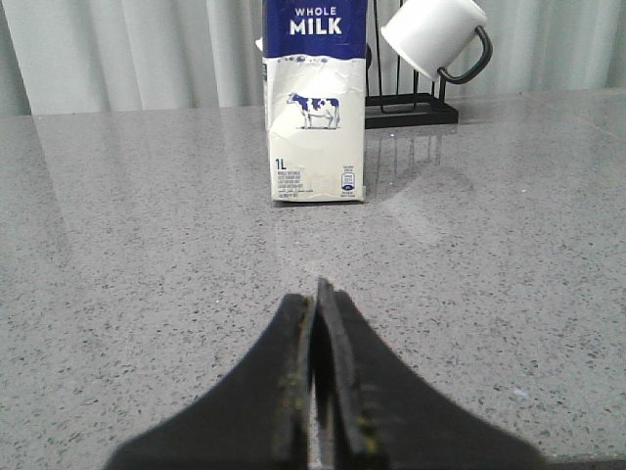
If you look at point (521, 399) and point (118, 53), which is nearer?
point (521, 399)

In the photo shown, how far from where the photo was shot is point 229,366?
0.726 feet

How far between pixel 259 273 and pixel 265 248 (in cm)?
3.2

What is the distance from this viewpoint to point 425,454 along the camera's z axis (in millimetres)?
57

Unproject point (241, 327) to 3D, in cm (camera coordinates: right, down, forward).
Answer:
(-3.7, 5.9, 24.7)

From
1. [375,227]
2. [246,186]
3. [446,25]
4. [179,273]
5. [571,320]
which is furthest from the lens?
[446,25]

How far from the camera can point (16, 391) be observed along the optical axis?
21.3cm

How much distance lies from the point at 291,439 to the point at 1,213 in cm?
42.2

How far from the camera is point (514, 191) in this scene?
0.394m

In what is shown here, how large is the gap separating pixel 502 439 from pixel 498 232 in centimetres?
28.7

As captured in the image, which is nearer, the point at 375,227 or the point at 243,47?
the point at 375,227

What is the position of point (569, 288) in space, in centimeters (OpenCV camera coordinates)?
(14.1, 4.1, 26.6)

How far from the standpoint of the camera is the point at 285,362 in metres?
0.082

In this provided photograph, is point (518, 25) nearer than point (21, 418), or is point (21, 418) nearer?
point (21, 418)

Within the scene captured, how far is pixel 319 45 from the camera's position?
1.102 feet

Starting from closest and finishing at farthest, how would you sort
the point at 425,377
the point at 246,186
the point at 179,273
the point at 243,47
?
the point at 425,377
the point at 179,273
the point at 246,186
the point at 243,47

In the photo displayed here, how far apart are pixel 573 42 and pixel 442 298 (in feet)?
2.218

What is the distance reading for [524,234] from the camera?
0.327 metres

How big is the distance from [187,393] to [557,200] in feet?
1.007

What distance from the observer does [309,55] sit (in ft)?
1.111

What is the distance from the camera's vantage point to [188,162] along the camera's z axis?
1.658 feet

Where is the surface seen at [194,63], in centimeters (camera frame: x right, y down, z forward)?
(-18.3, -22.9, 73.7)

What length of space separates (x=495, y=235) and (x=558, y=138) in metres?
0.259
